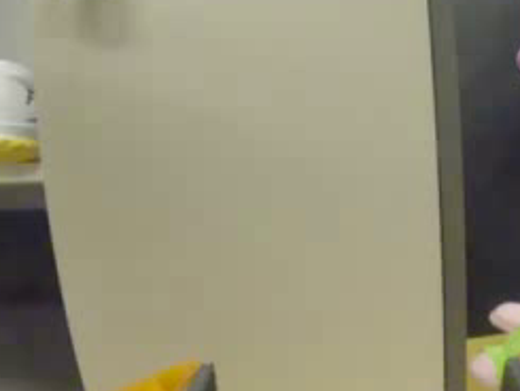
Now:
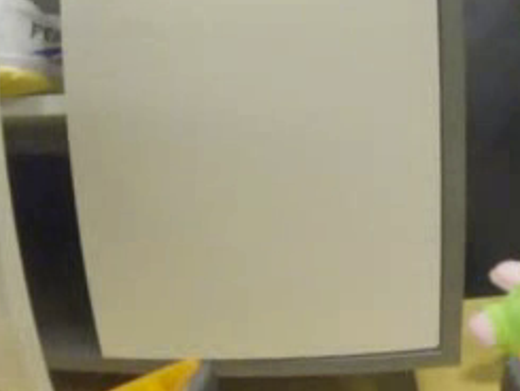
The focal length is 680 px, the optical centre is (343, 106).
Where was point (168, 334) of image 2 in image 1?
hidden
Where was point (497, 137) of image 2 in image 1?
[490, 176]
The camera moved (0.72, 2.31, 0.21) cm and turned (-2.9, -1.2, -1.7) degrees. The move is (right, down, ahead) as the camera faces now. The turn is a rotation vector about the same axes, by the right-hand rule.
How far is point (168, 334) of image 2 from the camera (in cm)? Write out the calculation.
Same point in image 1: hidden, so can't triangulate
Depth by eye ≈ 44.9 cm
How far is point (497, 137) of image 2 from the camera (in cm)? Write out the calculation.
Same point in image 1: (490, 176)
Lens distortion: too large to triangulate
Depth by eye ≈ 97.6 cm
